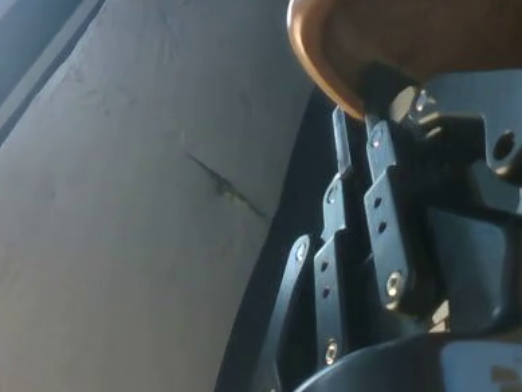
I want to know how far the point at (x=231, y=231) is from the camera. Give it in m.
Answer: 2.40 m
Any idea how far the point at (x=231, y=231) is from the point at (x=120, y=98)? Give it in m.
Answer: 0.50 m
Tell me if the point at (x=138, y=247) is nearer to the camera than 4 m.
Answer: yep
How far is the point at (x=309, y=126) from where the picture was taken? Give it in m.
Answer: 2.85 m
